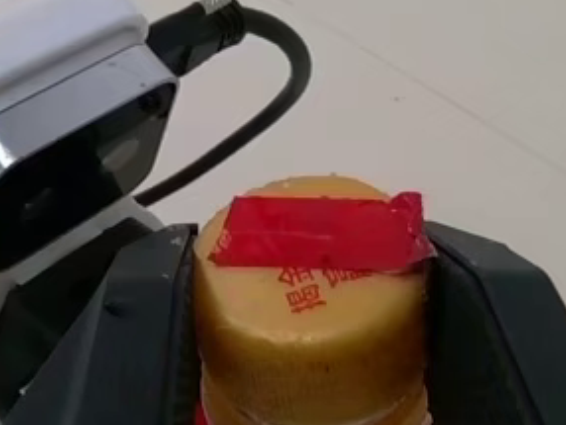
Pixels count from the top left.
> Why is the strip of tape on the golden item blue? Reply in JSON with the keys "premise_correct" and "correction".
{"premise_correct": false, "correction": "The strip is red, not blue."}
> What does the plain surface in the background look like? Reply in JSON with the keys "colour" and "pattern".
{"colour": "off-white", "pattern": "mostly plain, with a faint line across it"}
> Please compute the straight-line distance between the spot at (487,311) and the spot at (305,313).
2.0 centimeters
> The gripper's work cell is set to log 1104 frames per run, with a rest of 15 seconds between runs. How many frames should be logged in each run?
Each run should log 1104 frames.
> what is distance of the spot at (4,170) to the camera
11.9 centimeters
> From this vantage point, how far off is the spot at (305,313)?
8.5 centimeters
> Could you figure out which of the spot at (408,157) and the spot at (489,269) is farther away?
The spot at (408,157)
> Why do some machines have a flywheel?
A flywheel stores rotational energy and helps keep the machine's speed steady.
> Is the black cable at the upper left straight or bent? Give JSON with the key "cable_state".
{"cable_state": "bent"}
